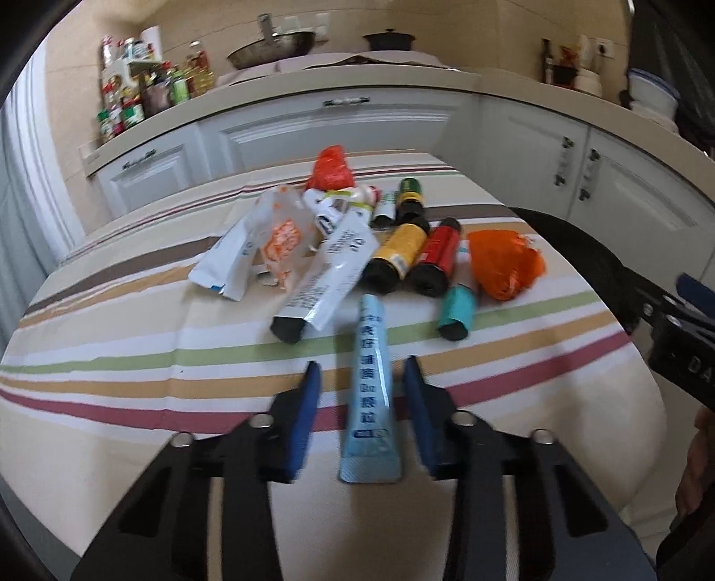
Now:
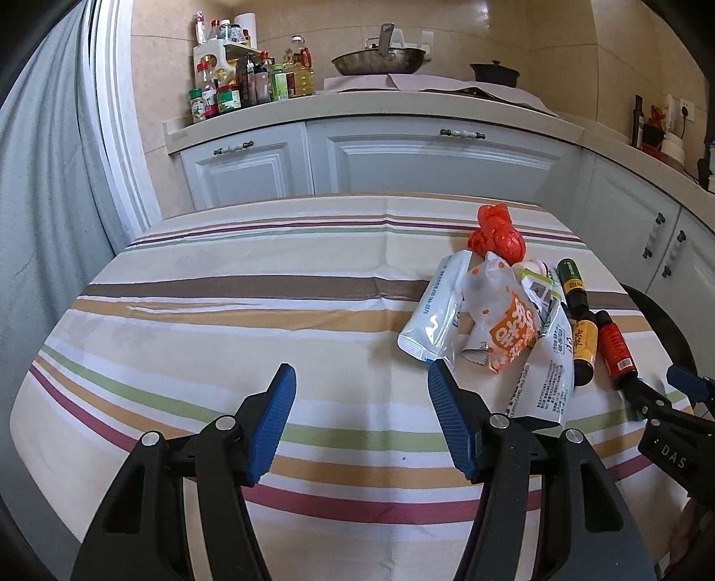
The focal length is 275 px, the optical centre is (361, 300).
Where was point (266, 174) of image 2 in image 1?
[169, 177]
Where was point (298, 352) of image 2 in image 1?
[139, 305]
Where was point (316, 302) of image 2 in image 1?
[162, 266]
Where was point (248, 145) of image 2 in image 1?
[150, 154]
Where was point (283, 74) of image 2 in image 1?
[182, 80]
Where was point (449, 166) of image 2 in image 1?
[338, 135]
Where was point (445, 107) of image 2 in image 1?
[325, 79]
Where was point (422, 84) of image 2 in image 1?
[306, 63]
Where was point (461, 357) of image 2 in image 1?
[256, 282]
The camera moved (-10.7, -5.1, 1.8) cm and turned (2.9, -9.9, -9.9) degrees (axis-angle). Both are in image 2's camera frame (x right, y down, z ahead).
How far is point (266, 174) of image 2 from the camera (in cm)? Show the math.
In image 1: (169, 177)
Lens distortion: too large to triangulate
Estimated depth: about 64.5 cm
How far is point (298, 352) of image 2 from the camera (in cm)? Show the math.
In image 1: (139, 305)
Lens distortion: too large to triangulate
Estimated depth: about 18.4 cm
